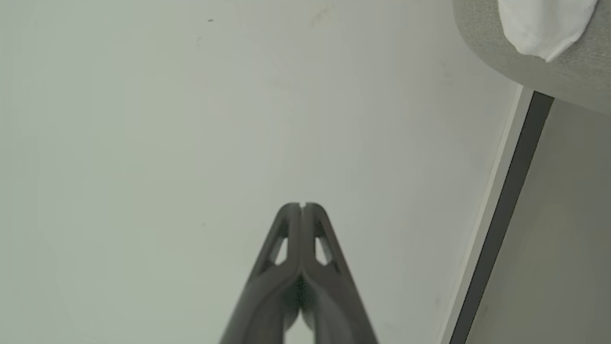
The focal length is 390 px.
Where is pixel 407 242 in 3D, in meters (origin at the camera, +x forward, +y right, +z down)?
(0.771, 0.207, 0.143)

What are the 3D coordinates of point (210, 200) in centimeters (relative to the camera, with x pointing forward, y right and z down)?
(70.6, -17.8, 5.2)

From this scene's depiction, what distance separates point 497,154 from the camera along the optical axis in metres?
0.713

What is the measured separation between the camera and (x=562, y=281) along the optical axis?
2.066 ft

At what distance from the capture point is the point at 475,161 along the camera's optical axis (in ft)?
2.346

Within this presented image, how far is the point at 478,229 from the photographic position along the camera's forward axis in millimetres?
770

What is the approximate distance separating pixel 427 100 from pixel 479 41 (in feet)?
1.070

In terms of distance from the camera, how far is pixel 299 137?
67.4cm

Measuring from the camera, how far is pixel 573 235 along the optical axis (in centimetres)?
61.2

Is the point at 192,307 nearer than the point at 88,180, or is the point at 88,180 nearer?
the point at 88,180

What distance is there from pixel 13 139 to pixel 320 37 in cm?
54.2

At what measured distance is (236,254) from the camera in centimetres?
75.4

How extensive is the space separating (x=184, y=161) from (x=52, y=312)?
1.484 feet

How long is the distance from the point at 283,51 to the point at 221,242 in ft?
1.232

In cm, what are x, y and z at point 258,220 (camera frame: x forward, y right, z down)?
(73.0, -9.3, 9.3)

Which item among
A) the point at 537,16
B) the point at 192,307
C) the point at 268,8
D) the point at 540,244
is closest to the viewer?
the point at 537,16

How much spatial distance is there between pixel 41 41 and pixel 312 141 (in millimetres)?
454

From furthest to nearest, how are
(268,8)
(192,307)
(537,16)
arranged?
(192,307) > (268,8) > (537,16)

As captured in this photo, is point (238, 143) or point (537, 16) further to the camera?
point (238, 143)

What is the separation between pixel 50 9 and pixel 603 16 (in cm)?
67.5

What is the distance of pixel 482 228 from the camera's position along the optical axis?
763mm

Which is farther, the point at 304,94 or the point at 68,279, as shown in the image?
the point at 68,279

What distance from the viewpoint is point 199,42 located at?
0.606 metres
